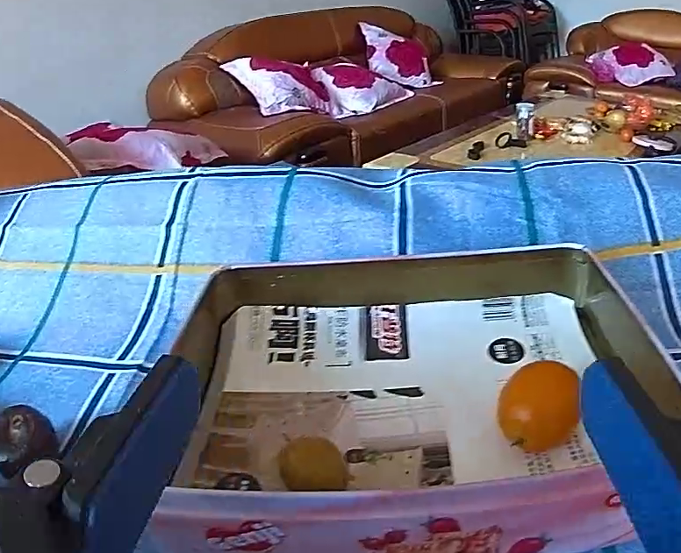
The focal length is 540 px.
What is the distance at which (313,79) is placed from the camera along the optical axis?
7.661 ft

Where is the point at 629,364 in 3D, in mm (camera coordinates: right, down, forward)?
(127, 42, 213)

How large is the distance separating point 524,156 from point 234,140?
1035 millimetres

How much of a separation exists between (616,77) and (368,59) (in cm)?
147.8

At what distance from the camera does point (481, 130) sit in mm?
1765

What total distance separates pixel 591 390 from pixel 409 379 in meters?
0.16

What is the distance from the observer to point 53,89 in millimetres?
2045

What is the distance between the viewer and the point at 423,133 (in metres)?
2.47

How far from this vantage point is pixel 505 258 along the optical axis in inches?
10.69

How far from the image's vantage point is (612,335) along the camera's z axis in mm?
237

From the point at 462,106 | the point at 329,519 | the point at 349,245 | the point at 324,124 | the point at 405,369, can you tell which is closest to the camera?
the point at 329,519

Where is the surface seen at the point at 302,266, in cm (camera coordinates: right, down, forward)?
(-2.0, -0.5, 27.9)

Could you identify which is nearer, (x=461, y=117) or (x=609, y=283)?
(x=609, y=283)

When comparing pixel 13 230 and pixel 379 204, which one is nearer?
pixel 379 204

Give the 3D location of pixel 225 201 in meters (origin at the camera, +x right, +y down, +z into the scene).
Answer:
(-0.078, -0.049, 0.354)

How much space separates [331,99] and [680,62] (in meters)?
2.18

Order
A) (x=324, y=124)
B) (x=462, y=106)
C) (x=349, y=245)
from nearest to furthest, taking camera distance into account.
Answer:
(x=349, y=245) < (x=324, y=124) < (x=462, y=106)

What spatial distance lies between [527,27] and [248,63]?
7.126 ft

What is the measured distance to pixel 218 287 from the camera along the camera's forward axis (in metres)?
0.28

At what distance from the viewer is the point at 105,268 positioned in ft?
1.13

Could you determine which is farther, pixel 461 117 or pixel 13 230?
pixel 461 117

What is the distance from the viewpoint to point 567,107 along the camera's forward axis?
194.2 centimetres

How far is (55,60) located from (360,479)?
7.967 ft
